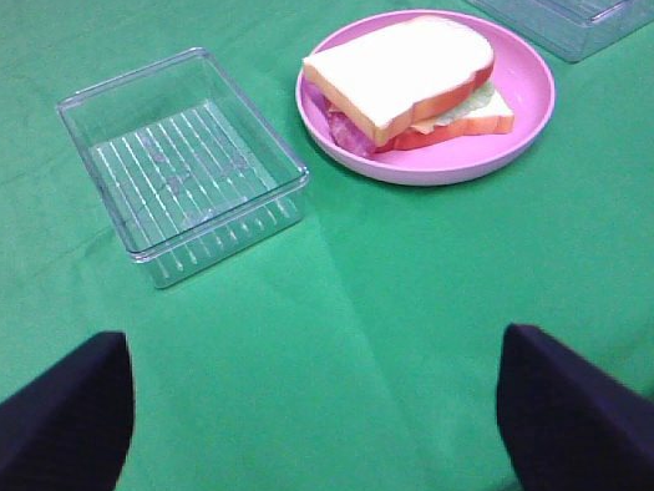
Q1. In terms of distance to the camera, which is greater: pixel (604, 415) or pixel (343, 117)?
A1. pixel (343, 117)

Q2. What's the z-distance of pixel (532, 6) from the camera (metres)?
A2. 0.57

Q3. Give the depth of pixel (572, 60) relative to the camera. Use metres.
A3. 0.56

Q4. Which is farther out, pixel (552, 81) or pixel (214, 349)?
A4. pixel (552, 81)

